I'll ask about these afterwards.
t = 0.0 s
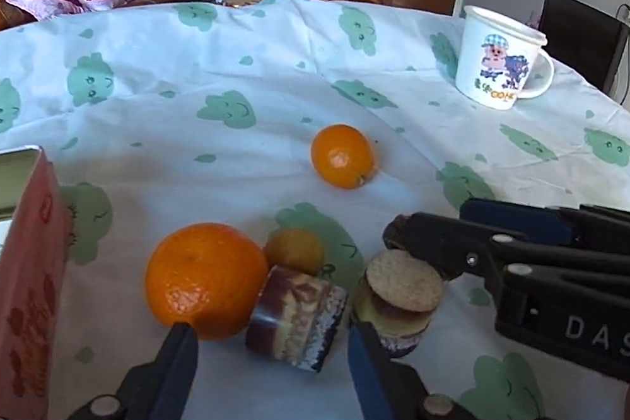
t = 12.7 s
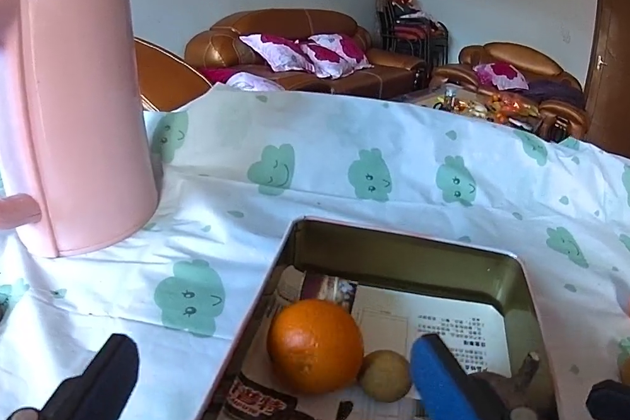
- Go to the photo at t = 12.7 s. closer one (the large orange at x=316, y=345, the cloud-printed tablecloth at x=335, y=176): large orange
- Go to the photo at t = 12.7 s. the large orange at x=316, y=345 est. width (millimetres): 45
